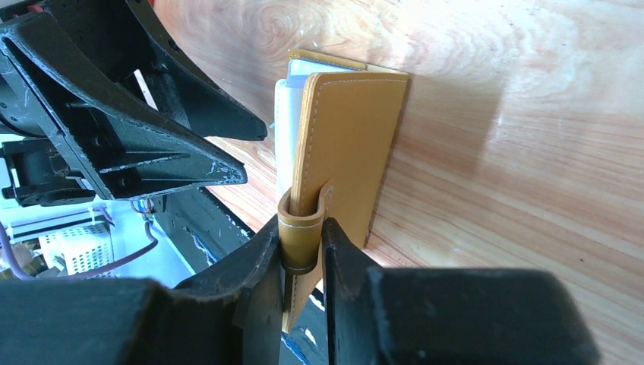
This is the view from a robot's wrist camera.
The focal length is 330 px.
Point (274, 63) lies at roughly 8.8 in from the camera.
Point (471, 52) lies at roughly 5.2 in from the camera.
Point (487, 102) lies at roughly 5.2 in from the camera.
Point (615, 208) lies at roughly 4.3 in from the camera.
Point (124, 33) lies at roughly 7.7 in from the camera.
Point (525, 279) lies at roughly 1.4 in from the camera.
